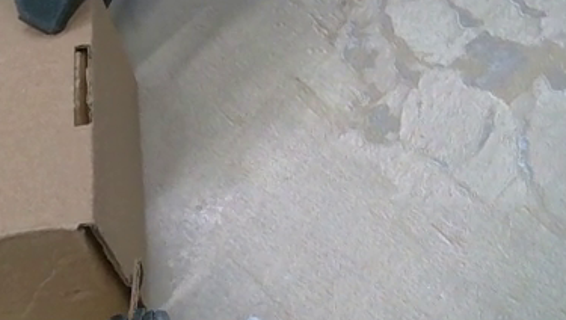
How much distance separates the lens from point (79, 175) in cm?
15.2

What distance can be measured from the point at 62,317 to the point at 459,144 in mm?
133

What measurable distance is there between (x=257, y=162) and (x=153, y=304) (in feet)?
0.192

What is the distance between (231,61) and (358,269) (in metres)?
0.093

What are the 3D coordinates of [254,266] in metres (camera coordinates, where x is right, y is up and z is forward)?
(-0.009, -0.032, 0.195)

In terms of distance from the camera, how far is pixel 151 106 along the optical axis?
23.2 cm

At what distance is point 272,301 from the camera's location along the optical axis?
18.8 centimetres

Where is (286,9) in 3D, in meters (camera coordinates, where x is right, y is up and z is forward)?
(0.000, 0.057, 0.255)

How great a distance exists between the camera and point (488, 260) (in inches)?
7.64

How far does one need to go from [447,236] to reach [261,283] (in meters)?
0.056

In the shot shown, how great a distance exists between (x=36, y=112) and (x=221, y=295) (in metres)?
0.075

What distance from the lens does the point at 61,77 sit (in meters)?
0.171

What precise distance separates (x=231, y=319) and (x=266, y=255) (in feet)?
0.074

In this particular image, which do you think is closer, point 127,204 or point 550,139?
point 127,204

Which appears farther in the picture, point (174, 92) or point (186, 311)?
point (174, 92)

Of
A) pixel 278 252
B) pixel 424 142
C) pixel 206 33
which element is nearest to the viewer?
pixel 278 252

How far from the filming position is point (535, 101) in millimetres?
225

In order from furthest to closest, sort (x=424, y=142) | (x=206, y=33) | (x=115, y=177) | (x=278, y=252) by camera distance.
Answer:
(x=206, y=33), (x=424, y=142), (x=278, y=252), (x=115, y=177)

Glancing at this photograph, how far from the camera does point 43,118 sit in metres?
0.163

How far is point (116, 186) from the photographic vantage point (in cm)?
17.5

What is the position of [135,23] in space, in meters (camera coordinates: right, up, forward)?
(-0.059, 0.054, 0.256)

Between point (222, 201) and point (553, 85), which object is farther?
point (553, 85)

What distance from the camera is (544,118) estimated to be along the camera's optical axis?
0.222 m
